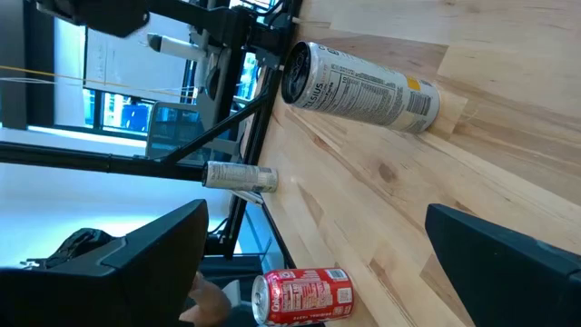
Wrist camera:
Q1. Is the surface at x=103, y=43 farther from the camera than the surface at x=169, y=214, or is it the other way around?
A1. the surface at x=103, y=43

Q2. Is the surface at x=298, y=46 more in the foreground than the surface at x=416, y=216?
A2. yep

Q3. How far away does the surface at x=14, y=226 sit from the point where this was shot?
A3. about 265.2 cm

